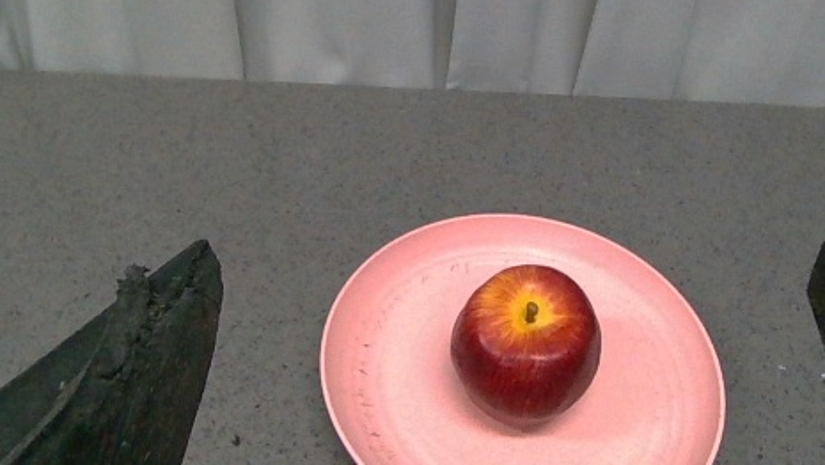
the apple grip opening: 7.9 centimetres
